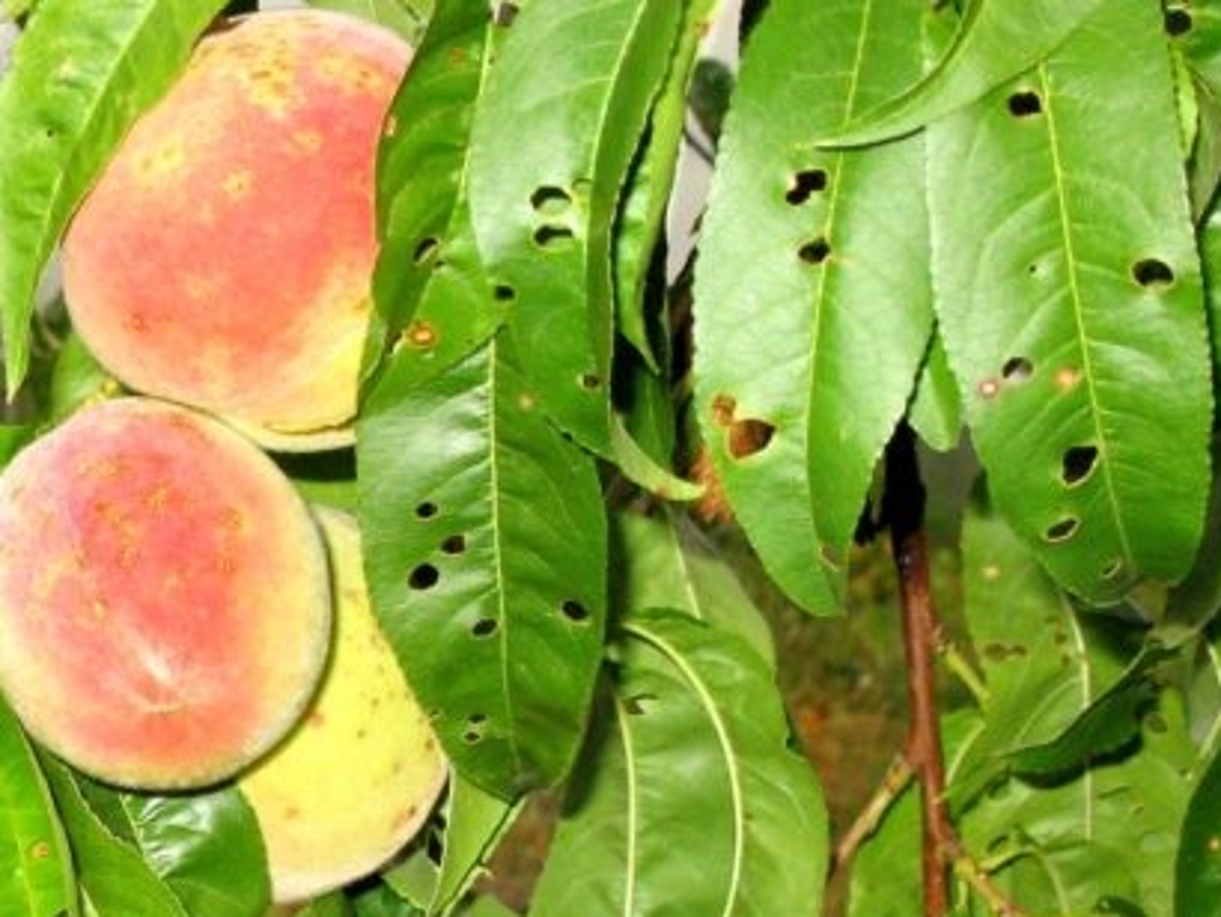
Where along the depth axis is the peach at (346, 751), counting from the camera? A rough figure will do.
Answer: Somewhere near 60 centimetres.
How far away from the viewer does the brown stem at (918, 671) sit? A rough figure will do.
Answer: It's about 76 centimetres away.
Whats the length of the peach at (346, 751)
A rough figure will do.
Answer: Roughly 6 centimetres at its longest.
